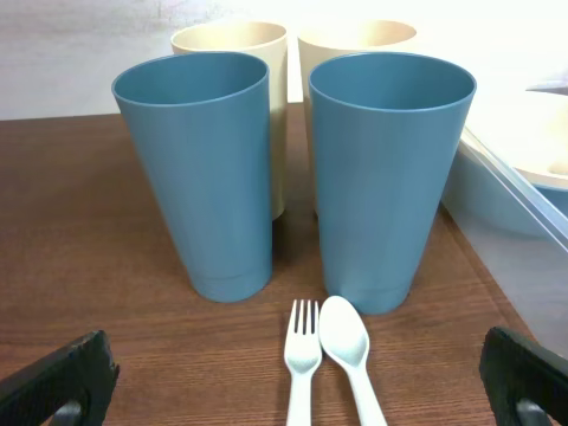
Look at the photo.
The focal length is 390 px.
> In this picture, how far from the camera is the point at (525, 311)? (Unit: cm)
26.7 cm
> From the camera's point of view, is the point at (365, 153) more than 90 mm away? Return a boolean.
true
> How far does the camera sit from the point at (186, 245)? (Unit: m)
0.273 m
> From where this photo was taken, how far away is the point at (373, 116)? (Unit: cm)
17.8 cm
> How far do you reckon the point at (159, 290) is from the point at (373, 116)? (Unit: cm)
23.0 cm
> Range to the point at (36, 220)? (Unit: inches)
16.0 in
